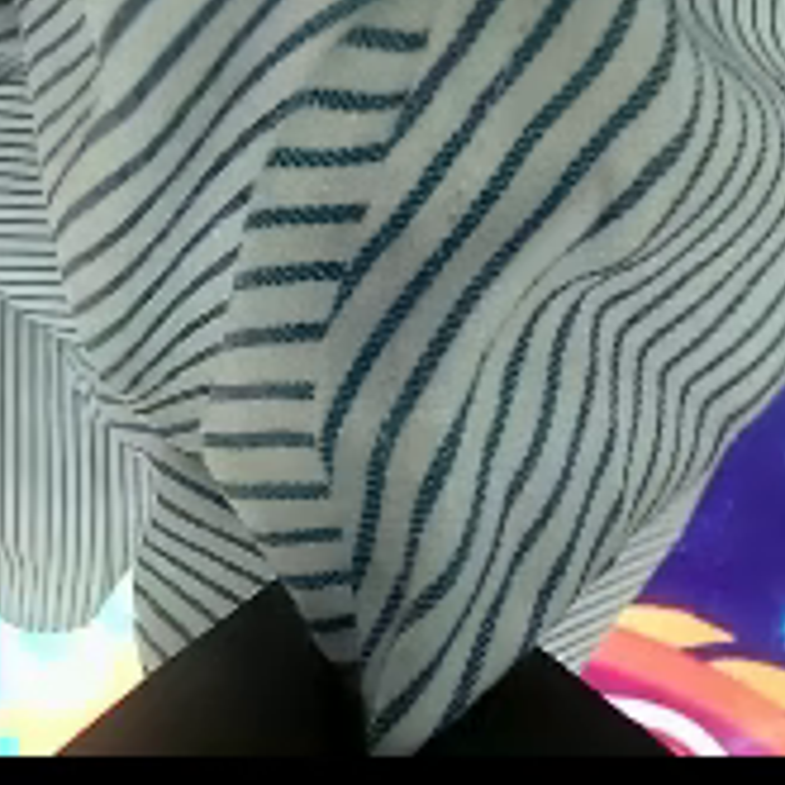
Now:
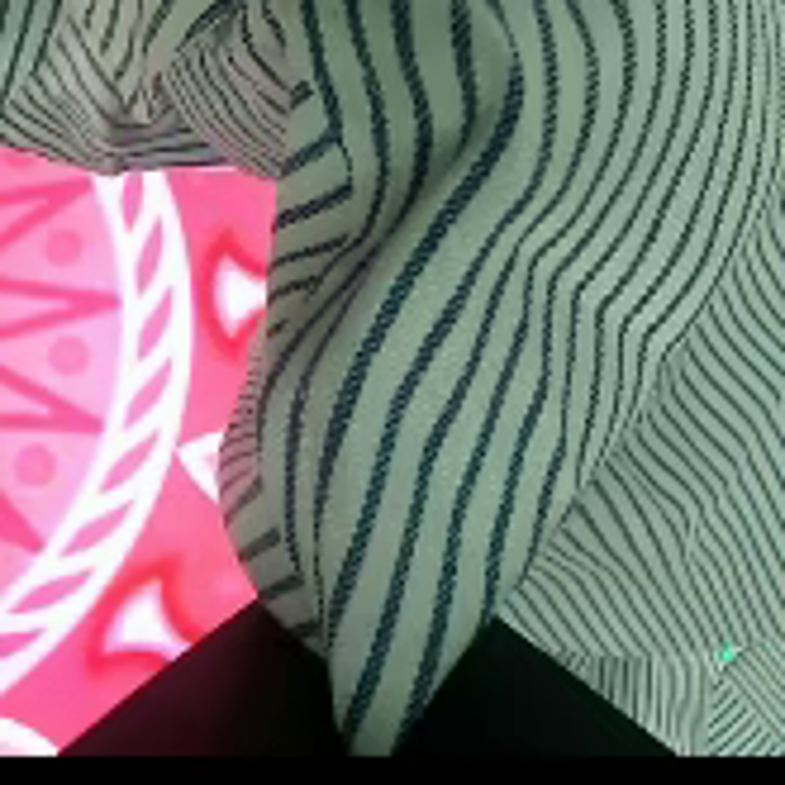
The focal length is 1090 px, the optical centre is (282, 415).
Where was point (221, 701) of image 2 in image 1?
on the gripper
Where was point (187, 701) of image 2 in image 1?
on the gripper
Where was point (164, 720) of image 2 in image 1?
on the gripper
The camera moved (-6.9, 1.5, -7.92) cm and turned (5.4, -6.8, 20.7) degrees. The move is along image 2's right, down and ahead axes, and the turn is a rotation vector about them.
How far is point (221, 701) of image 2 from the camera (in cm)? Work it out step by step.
Match in image 1: it moves with the camera, so can't triangulate
Depth by eye ≈ 11.0 cm
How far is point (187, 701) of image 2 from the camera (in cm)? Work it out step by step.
Match in image 1: it moves with the camera, so can't triangulate
Depth by eye ≈ 10.9 cm
